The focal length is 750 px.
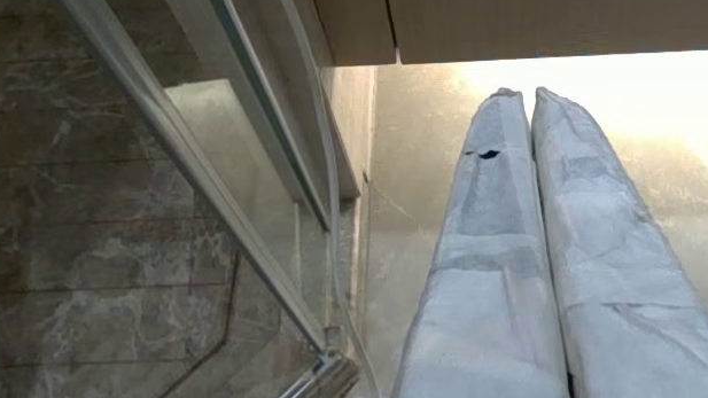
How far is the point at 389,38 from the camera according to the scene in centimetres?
66.6

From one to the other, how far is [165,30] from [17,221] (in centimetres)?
55.5

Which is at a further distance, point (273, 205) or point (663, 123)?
point (663, 123)

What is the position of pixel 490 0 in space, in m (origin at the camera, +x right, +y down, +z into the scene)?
(0.115, -0.166, 0.611)

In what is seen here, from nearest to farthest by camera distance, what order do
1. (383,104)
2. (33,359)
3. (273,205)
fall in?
(273,205), (33,359), (383,104)

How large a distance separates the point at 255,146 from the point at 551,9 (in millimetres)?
271

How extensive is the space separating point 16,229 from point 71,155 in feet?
0.336

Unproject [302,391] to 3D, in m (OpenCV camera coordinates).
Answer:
(-0.044, 0.180, 0.727)

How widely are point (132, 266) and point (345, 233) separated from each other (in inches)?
9.02

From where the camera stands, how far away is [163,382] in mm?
770

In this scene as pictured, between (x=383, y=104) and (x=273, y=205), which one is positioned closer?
(x=273, y=205)

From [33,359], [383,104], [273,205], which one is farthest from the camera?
[383,104]

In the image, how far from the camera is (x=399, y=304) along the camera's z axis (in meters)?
0.798

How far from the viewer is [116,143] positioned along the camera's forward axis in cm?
92.9

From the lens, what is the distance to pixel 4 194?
915mm

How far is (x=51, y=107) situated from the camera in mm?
971

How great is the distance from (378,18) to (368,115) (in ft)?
0.849

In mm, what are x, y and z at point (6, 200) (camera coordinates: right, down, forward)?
(-384, 0, 911)

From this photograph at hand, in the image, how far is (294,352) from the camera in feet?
2.487

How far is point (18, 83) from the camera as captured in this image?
0.998m

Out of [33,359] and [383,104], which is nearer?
[33,359]

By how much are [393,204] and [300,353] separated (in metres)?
0.202

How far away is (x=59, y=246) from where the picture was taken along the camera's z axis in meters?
0.870
